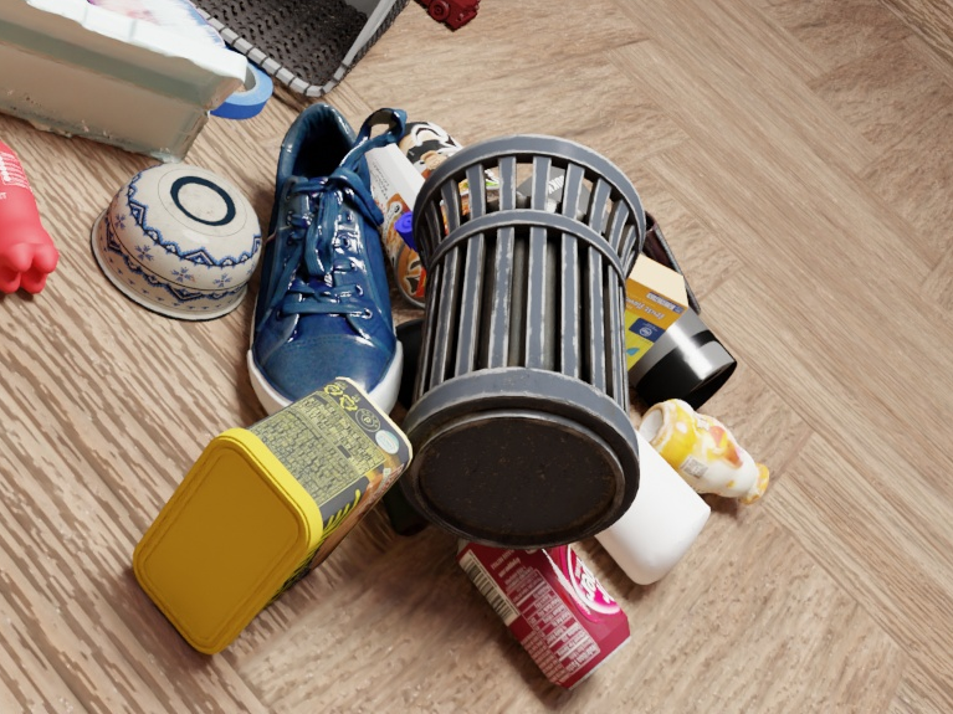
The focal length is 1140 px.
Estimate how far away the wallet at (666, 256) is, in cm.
107.4
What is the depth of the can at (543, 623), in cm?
72.8
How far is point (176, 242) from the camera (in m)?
0.760
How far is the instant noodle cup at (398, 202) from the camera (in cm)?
93.1
